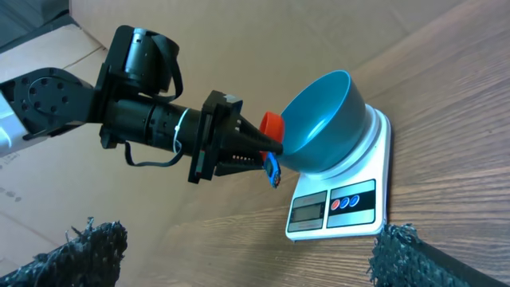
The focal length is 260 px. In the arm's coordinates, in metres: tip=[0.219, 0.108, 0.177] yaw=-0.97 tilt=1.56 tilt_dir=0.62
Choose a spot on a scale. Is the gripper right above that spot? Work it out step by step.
Scale: at (340, 194)
Where the gripper would land: below the picture
Error right in the picture: about -0.019 m
Error up in the picture: about 0.204 m
Picture right, in the arm's axes = (cos(yaw), sin(yaw)) = (cos(-0.97), sin(-0.97)) = (0.565, -0.825)
Picture up, in the arm's axes = (-sin(yaw), cos(yaw)) = (0.825, 0.565)
Move = error right * picture right + error up * picture up = -0.019 * (0.565, -0.825) + 0.204 * (0.825, 0.565) = (0.158, 0.131) m
Goal = tip + move = (0.219, 0.108) + (0.158, 0.131) = (0.377, 0.239) m
Distance to move = sqrt(0.158^2 + 0.131^2) = 0.205 m
Lined up (within 0.02 m)? 0.205 >= 0.02, so no
